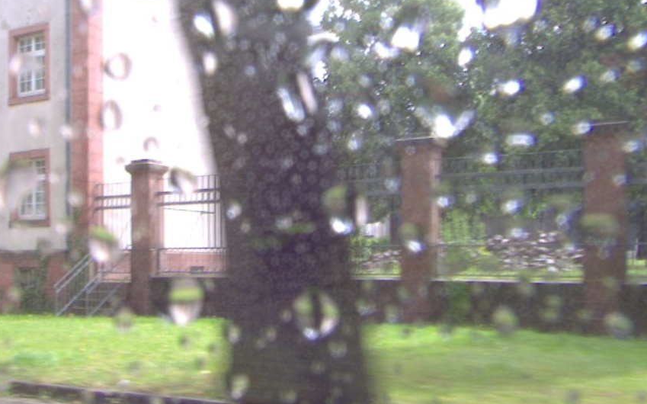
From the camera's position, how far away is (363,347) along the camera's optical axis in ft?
8.08

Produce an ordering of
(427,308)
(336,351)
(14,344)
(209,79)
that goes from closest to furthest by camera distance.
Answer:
(336,351)
(209,79)
(14,344)
(427,308)

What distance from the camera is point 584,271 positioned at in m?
14.0

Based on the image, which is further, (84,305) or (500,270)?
(84,305)

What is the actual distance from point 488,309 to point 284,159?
12.7 meters

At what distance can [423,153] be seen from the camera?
50.2 feet

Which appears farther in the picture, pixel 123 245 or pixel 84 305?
pixel 123 245

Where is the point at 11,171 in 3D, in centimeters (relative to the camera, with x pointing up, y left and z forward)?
(87, 879, 2041)

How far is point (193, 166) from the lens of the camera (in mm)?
23443

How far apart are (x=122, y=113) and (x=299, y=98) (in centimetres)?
1885

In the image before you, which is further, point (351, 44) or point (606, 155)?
point (606, 155)

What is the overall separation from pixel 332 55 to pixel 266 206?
0.52 m

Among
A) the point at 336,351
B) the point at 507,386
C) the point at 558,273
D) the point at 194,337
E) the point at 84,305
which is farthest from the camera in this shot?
the point at 84,305

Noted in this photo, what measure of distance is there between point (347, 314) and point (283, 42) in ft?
2.86

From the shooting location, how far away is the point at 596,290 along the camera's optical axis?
13.8m

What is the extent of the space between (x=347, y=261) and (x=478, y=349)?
839 cm

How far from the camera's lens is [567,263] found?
47.0 feet

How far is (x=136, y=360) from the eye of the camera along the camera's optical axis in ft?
29.7

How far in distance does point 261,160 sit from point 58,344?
9033 millimetres

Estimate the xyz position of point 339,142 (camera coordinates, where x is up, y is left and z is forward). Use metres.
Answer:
(0.19, -0.05, 2.57)

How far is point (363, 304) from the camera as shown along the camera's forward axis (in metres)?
2.48

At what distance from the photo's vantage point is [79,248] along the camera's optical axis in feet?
62.7

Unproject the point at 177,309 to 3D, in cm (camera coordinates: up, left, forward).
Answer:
(-247, 353, 1761)
